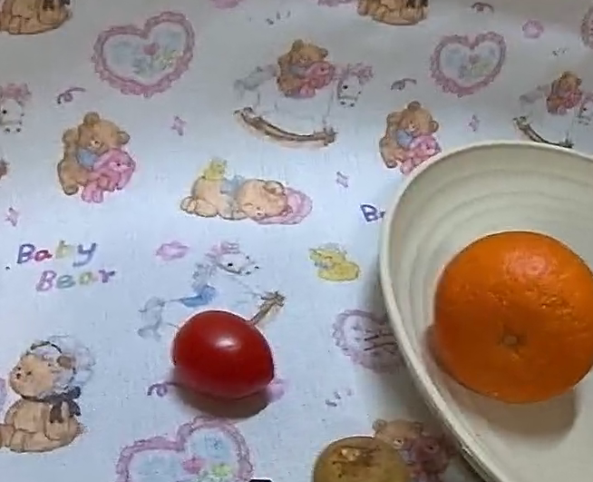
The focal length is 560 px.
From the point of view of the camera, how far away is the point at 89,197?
0.669 feet

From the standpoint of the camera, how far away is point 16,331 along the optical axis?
16.1 cm

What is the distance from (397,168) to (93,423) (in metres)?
0.162

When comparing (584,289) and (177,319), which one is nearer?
(584,289)

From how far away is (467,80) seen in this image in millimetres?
232

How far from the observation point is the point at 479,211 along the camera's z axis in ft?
0.707

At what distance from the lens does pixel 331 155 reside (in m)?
0.232

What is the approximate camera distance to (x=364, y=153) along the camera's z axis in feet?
0.778

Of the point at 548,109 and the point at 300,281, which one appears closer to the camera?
the point at 300,281

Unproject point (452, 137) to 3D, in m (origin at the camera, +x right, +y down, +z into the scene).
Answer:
(0.070, -0.049, 0.249)

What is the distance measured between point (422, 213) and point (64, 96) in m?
0.139

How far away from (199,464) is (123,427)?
0.024 m

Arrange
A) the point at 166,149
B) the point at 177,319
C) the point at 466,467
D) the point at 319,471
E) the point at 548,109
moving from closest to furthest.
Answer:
1. the point at 319,471
2. the point at 466,467
3. the point at 177,319
4. the point at 166,149
5. the point at 548,109

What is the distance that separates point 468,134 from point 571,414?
14.3 cm

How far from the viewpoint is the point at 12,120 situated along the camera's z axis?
0.187 m

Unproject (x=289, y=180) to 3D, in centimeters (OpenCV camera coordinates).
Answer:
(-0.3, -2.5, 22.6)

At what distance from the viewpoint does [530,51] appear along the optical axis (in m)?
0.228

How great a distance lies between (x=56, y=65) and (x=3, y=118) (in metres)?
0.028

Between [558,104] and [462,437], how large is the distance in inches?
7.84

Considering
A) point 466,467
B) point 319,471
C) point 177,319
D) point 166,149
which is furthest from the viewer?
point 166,149

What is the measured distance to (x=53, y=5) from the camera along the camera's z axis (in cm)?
16.6

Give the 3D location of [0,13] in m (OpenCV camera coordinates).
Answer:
(-0.101, -0.081, 0.160)
